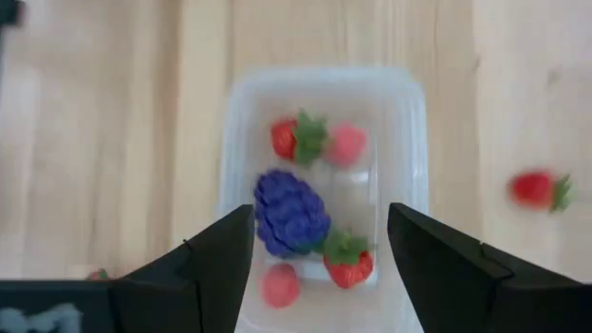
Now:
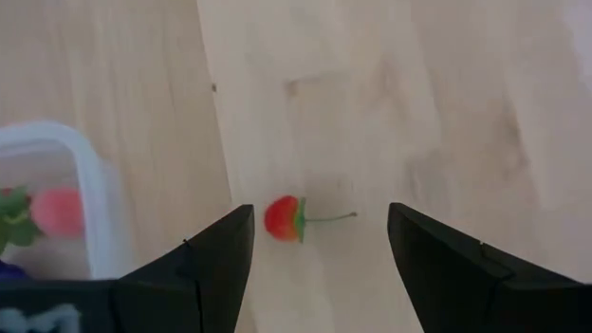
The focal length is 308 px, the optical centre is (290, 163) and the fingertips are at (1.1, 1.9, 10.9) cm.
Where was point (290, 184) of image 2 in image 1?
[538, 162]
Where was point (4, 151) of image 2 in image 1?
[335, 85]
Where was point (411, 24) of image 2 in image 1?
out of view
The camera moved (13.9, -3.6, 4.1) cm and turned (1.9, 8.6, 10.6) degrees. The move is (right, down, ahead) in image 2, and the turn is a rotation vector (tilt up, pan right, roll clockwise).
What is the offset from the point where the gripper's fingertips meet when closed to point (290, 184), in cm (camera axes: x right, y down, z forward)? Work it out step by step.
Same point in image 1: (538, 162)
Lens distortion: small
Corrected for the turn = (538, 162) rotated by (-1.9, -8.6, -10.6) degrees = (466, 135)
Parallax in x = 466 - 290 = 176 px
Pixels from centre = 466 - 290 = 176 px
Depth = (focal length · move right - pixels from centre · move ahead) / parallax = (308 · 13.9 - 176 · 4.1) / 176 = (4281.2 - 721.6) / 176 = 3559.6 / 176 = 20.2 cm
Right of the camera = (x - centre x) · depth / focal length = (290 - 290) · 20.2 / 308 = 0.0 cm
Down from the camera = (y - centre y) · depth / focal length = (184 - 163) · 20.2 / 308 = 1.4 cm
From the fingertips = (right, down, depth) - fingertips = (0.0, 1.4, 20.2) - (1.1, 1.9, 10.9) = (-1.1, -0.5, 9.3) cm
Would the fingertips close on that exact spot? no
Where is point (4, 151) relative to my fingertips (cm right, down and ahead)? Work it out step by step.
Same point in image 1: (335, 85)
Lens distortion: small
Corrected for the turn = (335, 85) rotated by (-1.9, -8.6, -10.6) degrees = (275, 94)
Parallax in x = 275 - 4 = 271 px
Pixels from centre = 275 - 290 = -15 px
Depth = (focal length · move right - pixels from centre · move ahead) / parallax = (308 · 13.9 - (-15) · 4.1) / 271 = (4281.2 - (-61.5)) / 271 = 4342.7 / 271 = 16.0 cm
Right of the camera ≈ -15.1 cm
Down from the camera ≈ -0.6 cm
From the fingertips = (right, down, depth) - fingertips = (-15.1, -0.6, 16.0) - (1.1, 1.9, 10.9) = (-16.2, -2.5, 5.1) cm
Would the fingertips close on that exact spot? no
